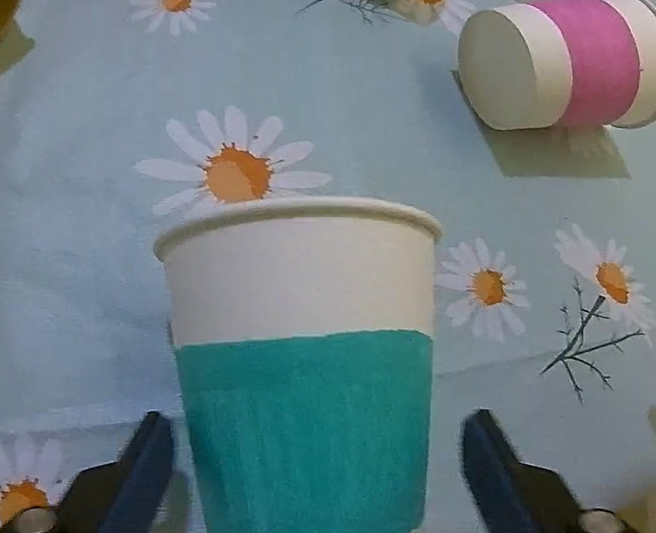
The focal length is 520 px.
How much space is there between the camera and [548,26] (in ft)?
0.594

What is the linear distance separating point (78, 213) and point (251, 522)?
4.51 inches

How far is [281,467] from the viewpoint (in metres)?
0.101

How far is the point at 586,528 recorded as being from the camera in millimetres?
72

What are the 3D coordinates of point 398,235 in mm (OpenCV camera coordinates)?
(15, -7, 109)

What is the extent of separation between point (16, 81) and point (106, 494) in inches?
6.44

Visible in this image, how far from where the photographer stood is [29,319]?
144mm

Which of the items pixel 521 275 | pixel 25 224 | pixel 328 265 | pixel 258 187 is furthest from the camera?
pixel 521 275

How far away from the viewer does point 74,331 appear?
14.8 cm

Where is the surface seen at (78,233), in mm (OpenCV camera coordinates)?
(-82, -12, 158)

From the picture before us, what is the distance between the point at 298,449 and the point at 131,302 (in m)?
0.083

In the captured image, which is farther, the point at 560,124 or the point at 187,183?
the point at 560,124

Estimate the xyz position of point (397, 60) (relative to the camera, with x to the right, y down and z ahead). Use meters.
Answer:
(0.032, -0.094, 0.223)

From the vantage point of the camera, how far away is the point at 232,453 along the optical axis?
10.4cm

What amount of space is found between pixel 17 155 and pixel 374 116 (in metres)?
0.140

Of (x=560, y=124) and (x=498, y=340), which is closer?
(x=498, y=340)

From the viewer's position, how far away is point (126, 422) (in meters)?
0.144

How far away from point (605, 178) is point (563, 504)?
0.688 ft

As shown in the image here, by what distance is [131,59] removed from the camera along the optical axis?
184 mm

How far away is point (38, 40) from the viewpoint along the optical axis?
0.575 feet

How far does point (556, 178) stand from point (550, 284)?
0.056 meters

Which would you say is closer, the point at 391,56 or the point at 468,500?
the point at 468,500

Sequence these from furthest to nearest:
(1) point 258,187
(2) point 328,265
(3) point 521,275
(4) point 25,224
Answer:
1. (3) point 521,275
2. (1) point 258,187
3. (4) point 25,224
4. (2) point 328,265
